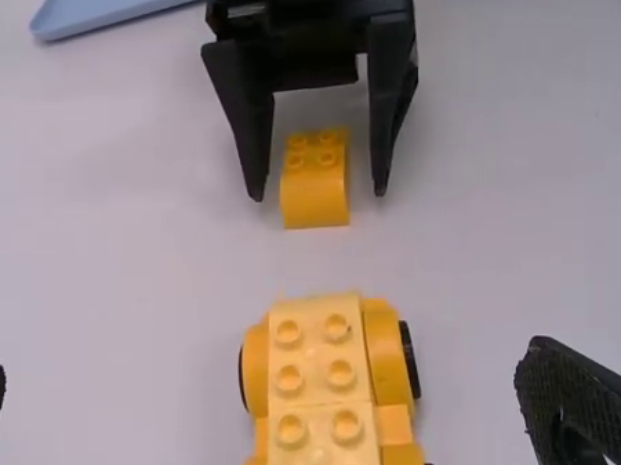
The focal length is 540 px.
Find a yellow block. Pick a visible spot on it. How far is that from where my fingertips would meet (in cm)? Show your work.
Where the fingertips would meet: at (256, 366), depth ≈ 9.5 cm
Yellow block: at (313, 175), depth ≈ 25.5 cm
Forward = object depth - fingertip depth = 25.5 - 9.5 = 16.0 cm
Right of the fingertips ≈ 2.8 cm
Down from the fingertips ≈ -3.2 cm
Distance = √(forward² + right² + down²) = √(16.0² + 2.8² + (-3.2)²) = 16.6 cm
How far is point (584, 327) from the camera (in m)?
0.19
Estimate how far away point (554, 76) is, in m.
0.29
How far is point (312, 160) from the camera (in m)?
0.26
